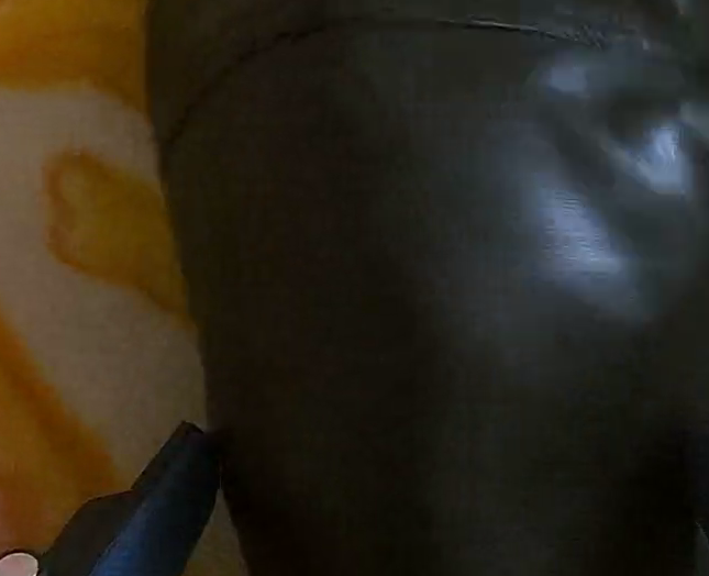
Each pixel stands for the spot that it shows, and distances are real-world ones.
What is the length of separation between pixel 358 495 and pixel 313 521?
0.010 m

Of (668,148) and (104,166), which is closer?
(668,148)

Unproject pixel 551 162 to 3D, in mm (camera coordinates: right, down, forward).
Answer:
(35, -23, 116)

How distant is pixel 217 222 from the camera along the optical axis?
4.82 inches

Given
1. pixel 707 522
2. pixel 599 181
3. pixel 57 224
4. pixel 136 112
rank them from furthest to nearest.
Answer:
pixel 136 112 → pixel 57 224 → pixel 599 181 → pixel 707 522

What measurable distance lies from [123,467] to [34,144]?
8.6 cm

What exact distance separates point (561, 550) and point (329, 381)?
0.043 m

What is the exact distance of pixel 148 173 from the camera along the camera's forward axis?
0.173 m

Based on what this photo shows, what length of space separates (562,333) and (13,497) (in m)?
0.115

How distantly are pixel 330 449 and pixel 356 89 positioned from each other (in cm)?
5.9

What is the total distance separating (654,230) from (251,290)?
0.075 m

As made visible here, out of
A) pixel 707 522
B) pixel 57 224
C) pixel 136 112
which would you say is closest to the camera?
pixel 707 522

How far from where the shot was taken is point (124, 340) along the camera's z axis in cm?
15.1

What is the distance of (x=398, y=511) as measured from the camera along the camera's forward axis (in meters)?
0.093

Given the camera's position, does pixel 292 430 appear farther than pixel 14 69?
No

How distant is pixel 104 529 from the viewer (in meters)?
0.085

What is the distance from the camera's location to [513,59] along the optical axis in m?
0.122

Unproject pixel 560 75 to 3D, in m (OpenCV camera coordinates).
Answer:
(0.040, -0.042, 0.125)

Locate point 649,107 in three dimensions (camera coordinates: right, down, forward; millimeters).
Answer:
(62, -39, 131)

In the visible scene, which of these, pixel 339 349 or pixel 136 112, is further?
pixel 136 112

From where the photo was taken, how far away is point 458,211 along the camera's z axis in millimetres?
106

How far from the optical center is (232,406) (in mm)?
118

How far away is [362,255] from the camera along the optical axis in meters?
0.104
